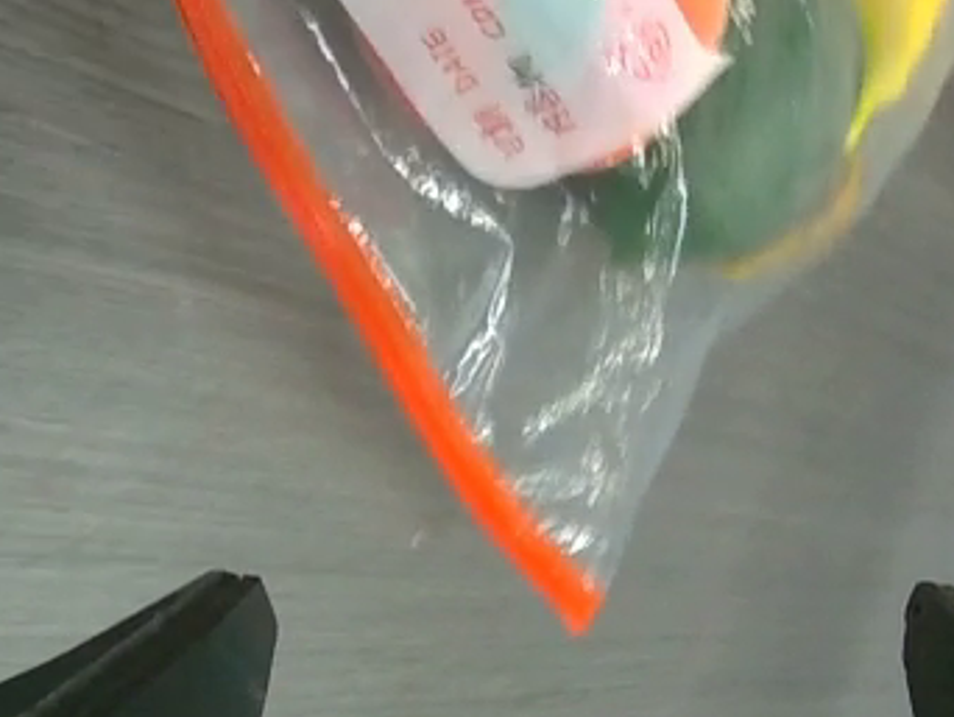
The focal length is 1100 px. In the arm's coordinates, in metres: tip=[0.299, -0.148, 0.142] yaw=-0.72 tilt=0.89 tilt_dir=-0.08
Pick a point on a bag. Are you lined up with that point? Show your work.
Bag: at (570, 59)
Where the gripper would land if it went straight down: (159, 384)
Offset right in the image ≈ 0.055 m
Offset up in the image ≈ 0.065 m
Image right, in the arm's axes = (cos(yaw), sin(yaw)) = (cos(-0.72), sin(-0.72)) = (0.752, -0.659)
Image up, in the arm's axes = (-sin(yaw), cos(yaw)) = (0.659, 0.752)
Move = offset right × image right + offset up × image up = 0.055 × (0.752, -0.659) + 0.065 × (0.659, 0.752) = (0.084, 0.013) m
Target = tip + move = (0.299, -0.148) + (0.084, 0.013) = (0.383, -0.135) m
Length of the move = √(0.084² + 0.013²) = 0.085 m
Lined up (within 0.02 m)? 0.085 ≥ 0.02, so no
